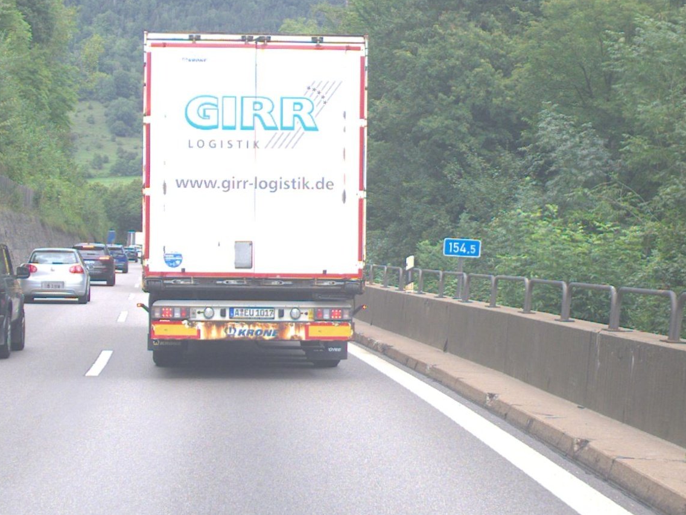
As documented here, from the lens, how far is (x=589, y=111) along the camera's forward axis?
5840 cm

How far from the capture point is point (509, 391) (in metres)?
20.2

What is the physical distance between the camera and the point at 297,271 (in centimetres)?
2302

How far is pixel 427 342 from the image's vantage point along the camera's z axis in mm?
29951

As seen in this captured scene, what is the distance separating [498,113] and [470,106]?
116 cm

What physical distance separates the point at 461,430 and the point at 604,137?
38.2 metres

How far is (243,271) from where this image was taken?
2291 centimetres

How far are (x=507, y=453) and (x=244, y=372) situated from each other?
31.3 ft

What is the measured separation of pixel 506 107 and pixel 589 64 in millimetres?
11044

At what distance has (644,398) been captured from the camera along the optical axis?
16783 mm

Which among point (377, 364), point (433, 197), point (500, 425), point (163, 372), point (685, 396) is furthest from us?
point (433, 197)

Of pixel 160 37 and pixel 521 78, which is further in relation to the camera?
pixel 521 78

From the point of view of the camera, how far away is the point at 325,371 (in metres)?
25.1

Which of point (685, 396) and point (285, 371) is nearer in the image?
point (685, 396)

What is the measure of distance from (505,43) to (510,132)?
11.1ft

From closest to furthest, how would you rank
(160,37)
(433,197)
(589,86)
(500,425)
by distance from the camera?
1. (500,425)
2. (160,37)
3. (589,86)
4. (433,197)

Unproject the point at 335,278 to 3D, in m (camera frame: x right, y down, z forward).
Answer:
(-0.08, 0.23, 22.85)

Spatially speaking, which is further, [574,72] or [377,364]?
[574,72]

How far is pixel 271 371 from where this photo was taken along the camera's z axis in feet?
81.5

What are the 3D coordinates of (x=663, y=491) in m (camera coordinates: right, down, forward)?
(1.93, 1.39, 12.45)

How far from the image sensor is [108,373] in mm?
24362

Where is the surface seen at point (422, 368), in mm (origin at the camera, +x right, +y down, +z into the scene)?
(989, 1373, 25745)

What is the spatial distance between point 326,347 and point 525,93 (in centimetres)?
4952
